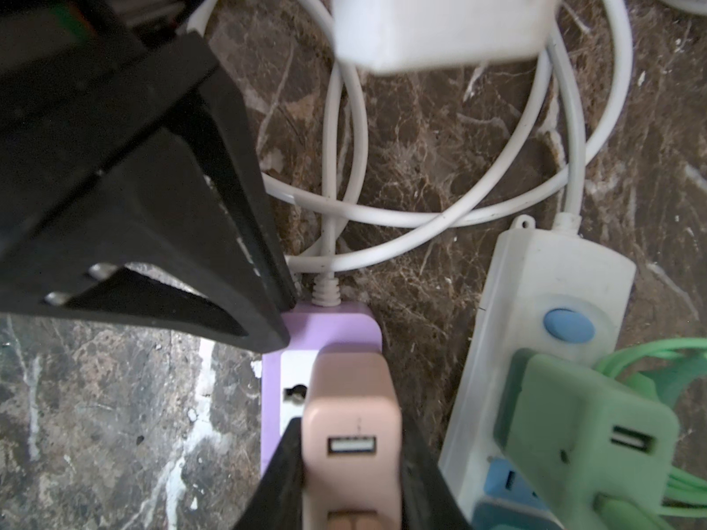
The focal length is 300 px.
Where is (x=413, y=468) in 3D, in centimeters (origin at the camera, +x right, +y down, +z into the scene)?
(1.4, 4.6, 7.1)

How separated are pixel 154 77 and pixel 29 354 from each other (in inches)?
6.38

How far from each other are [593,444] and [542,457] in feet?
0.058

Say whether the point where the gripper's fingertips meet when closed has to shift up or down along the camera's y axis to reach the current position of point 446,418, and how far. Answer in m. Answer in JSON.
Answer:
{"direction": "down", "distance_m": 0.025}

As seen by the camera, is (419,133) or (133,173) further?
(419,133)

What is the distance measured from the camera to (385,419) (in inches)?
2.95

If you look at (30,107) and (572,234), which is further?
(572,234)

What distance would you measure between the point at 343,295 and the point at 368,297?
0.51 inches

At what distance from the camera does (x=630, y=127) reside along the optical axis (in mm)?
159

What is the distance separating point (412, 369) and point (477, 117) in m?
0.127

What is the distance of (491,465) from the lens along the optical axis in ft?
0.418

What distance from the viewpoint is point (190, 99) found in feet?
0.244

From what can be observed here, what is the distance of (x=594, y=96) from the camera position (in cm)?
15.7

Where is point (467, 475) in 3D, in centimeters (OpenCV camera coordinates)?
(4.9, 8.5, 12.8)

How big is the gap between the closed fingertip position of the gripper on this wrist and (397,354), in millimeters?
64

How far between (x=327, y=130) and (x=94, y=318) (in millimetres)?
113

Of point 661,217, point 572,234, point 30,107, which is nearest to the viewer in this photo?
point 30,107

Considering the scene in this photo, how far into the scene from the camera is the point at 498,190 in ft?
0.509

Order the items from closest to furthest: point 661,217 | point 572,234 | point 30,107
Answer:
point 30,107 < point 572,234 < point 661,217

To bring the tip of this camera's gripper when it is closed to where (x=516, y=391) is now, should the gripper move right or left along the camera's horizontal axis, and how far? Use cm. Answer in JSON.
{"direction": "right", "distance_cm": 6.5}

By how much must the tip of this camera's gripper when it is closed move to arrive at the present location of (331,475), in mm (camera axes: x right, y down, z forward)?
(-4, -1, -20)

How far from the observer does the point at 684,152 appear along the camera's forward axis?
0.162 meters

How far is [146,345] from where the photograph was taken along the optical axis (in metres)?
0.147

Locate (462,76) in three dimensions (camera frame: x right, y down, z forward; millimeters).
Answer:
(56, -91, 153)

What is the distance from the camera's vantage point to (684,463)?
16.6 cm

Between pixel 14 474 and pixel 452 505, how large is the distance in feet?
0.686

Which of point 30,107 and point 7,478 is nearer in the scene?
point 30,107
